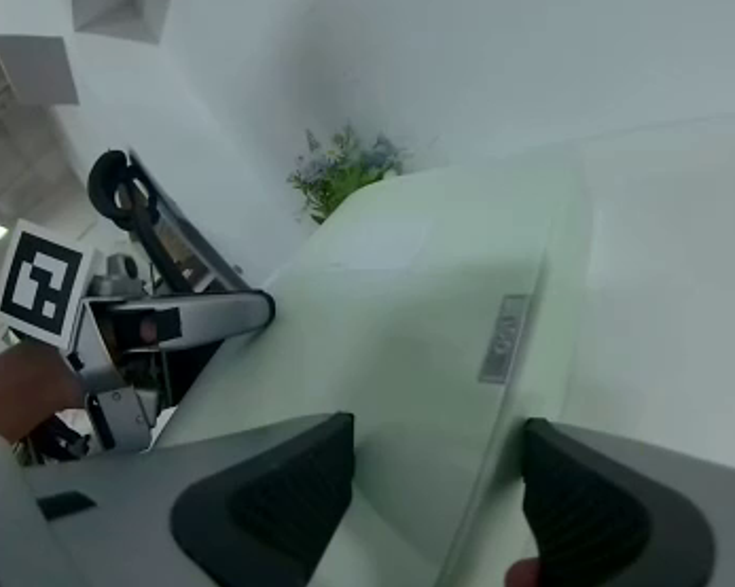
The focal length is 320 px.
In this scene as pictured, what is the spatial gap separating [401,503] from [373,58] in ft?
1.482

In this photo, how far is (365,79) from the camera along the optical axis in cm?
38.9

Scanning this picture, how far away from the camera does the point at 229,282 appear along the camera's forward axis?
86.8 centimetres

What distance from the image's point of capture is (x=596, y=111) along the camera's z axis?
23.9cm

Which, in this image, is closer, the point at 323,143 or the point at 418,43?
the point at 418,43

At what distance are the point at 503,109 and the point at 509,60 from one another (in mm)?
58

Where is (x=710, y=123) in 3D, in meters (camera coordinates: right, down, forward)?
(0.313, -0.157, 0.164)

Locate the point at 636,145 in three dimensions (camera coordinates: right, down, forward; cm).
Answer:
(26.1, -14.7, 22.4)

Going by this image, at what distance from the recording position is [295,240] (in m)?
0.887

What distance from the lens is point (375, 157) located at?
45.0 centimetres

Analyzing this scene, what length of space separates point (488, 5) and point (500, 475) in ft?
1.241

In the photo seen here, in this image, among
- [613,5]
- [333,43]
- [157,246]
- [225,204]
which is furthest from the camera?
[225,204]

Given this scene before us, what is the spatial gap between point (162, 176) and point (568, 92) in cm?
82.5

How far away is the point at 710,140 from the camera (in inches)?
6.37

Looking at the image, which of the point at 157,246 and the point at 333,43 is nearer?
the point at 333,43

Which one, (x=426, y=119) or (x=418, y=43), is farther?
(x=426, y=119)

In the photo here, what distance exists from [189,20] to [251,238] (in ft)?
1.680

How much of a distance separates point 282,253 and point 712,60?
909 millimetres

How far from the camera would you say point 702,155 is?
0.164 metres

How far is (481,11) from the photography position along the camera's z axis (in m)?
0.236

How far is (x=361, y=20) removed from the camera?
321 mm

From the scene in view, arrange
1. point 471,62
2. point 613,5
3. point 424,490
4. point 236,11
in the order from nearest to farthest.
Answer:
1. point 424,490
2. point 613,5
3. point 471,62
4. point 236,11

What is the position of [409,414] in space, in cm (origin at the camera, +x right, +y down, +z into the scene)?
(1.5, 4.7, 12.0)
